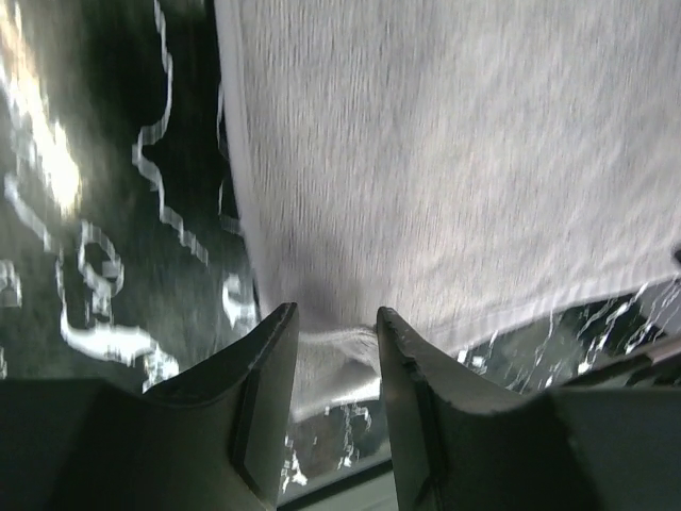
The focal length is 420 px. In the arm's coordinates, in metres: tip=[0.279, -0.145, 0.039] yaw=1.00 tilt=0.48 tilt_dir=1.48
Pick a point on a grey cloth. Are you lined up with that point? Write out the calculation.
Grey cloth: at (460, 164)
Where the gripper would land: (316, 280)
Error right in the picture ≈ 0.064 m
Error up in the picture ≈ 0.036 m
Picture right, in the arm's axes = (cos(yaw), sin(yaw)) = (cos(1.00), sin(1.00)) = (0.540, 0.841)
Picture up, in the arm's axes = (-sin(yaw), cos(yaw)) = (-0.841, 0.540)
Move = error right × picture right + error up × picture up = 0.064 × (0.540, 0.841) + 0.036 × (-0.841, 0.540) = (0.004, 0.073) m
Target = tip + move = (0.279, -0.145) + (0.004, 0.073) = (0.283, -0.072) m
Length of the move = √(0.004² + 0.073²) = 0.073 m
Lined up (within 0.02 m)? 0.073 ≥ 0.02, so no
